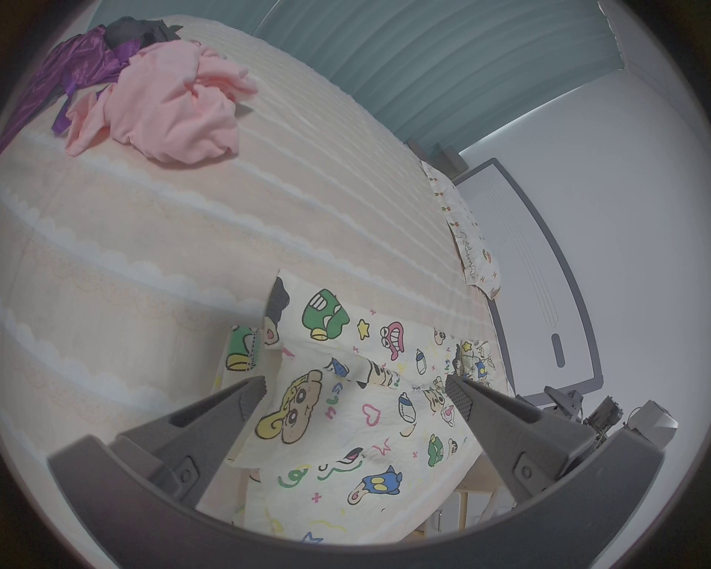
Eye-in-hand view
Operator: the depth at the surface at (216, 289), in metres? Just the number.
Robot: 0.124
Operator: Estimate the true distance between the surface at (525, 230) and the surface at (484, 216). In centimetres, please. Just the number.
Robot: 26.8
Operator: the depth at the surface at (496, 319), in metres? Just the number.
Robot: 0.813
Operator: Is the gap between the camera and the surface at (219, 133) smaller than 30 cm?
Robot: Yep
